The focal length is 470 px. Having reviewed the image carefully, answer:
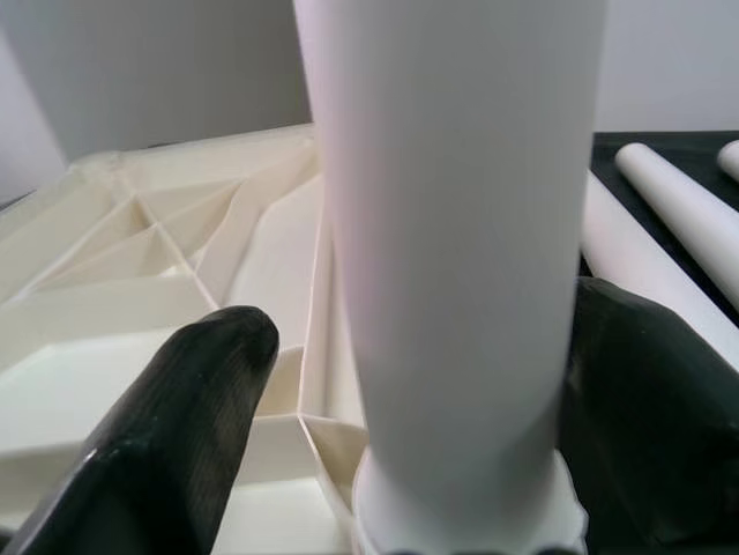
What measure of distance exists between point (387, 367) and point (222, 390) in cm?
2.5

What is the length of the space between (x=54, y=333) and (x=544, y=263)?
29.2 cm

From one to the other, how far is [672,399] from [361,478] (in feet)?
0.19

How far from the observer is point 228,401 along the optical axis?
0.231ft

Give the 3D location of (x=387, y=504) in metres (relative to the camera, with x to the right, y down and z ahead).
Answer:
(0.003, 0.042, 0.084)

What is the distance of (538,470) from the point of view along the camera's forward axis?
0.271ft

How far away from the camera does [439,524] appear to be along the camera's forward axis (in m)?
0.08

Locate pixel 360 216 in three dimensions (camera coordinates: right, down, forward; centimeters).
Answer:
(-0.1, -0.7, 6.1)

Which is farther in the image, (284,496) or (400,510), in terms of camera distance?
(284,496)

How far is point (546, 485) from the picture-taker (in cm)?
8.7

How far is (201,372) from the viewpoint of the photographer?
0.222ft

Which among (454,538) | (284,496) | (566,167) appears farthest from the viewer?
(284,496)

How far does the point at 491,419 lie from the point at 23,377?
0.854 feet

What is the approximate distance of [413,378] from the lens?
69 mm

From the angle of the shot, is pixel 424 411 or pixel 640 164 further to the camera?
pixel 640 164

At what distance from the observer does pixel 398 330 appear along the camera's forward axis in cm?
6.6

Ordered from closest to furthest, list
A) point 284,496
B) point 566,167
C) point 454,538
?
point 566,167 < point 454,538 < point 284,496

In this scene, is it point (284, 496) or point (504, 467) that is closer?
point (504, 467)

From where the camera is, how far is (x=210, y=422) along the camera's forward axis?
6.6cm

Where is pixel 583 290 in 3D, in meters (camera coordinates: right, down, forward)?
(0.038, 0.003, 0.084)

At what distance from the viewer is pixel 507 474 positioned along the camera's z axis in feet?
0.25

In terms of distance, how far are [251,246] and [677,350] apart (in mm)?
262
